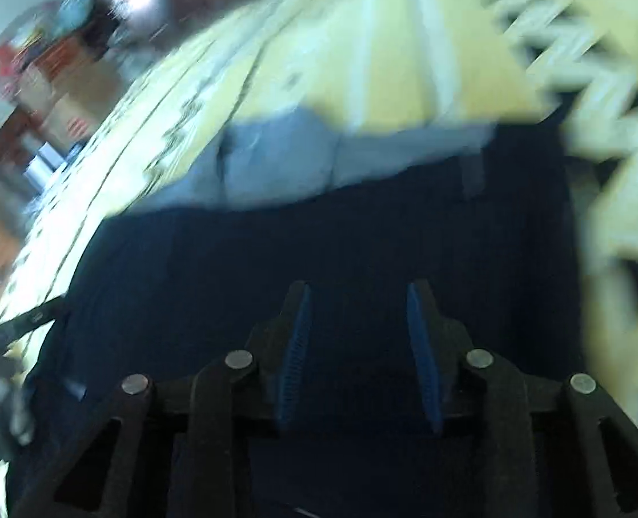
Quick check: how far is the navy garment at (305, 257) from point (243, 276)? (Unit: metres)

0.045 m

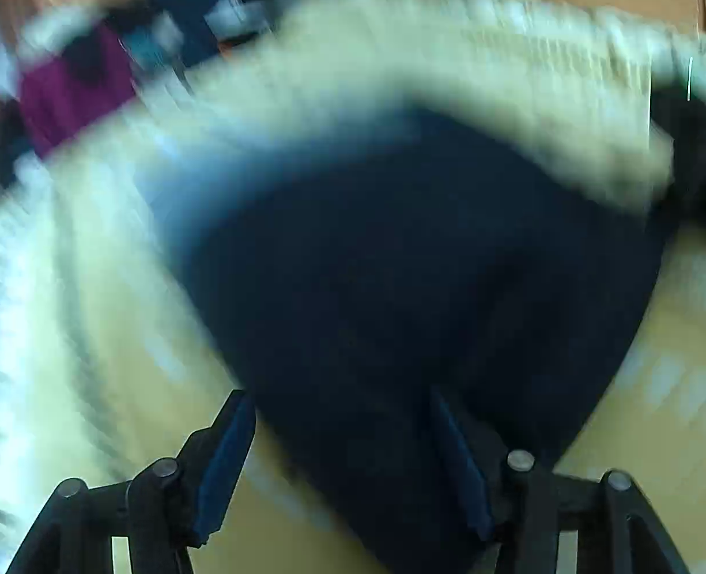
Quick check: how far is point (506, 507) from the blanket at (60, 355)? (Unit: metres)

0.277 m

